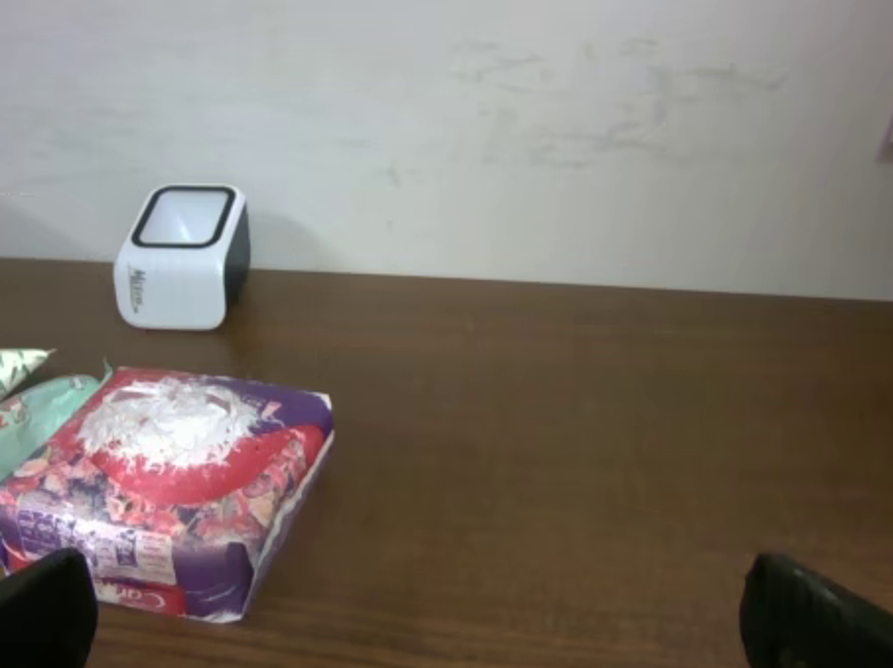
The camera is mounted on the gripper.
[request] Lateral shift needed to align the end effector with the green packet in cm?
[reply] Left: 21.2 centimetres
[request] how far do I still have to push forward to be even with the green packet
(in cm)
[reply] 21.3 centimetres
